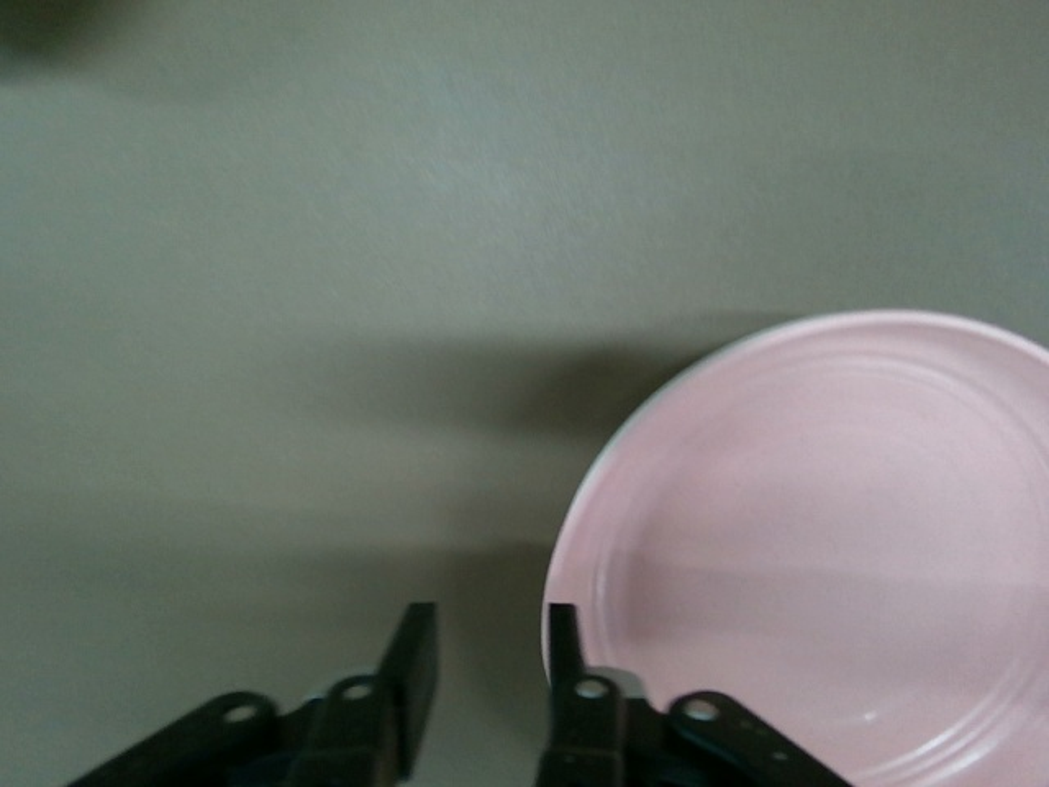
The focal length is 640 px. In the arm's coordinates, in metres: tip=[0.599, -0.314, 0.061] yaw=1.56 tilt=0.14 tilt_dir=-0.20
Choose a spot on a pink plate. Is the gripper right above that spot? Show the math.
Pink plate: pixel (807, 536)
Spot straight below the gripper: (505, 533)
Offset right in the image ≈ 0.104 m
Offset up in the image ≈ 0.001 m
Image right, in the arm's axes = (cos(yaw), sin(yaw)) = (cos(1.56), sin(1.56)) = (0.011, 1.000)
Image up, in the arm's axes = (-sin(yaw), cos(yaw)) = (-1.000, 0.011)
Move = offset right * image right + offset up * image up = 0.104 * (0.011, 1.000) + 0.001 * (-1.000, 0.011) = (0.000, 0.104) m
Target = tip + move = (0.599, -0.314) + (0.000, 0.104) = (0.599, -0.210) m
Distance to move = sqrt(0.000^2 + 0.104^2) = 0.104 m
Lined up (within 0.02 m)? 0.104 >= 0.02, so no
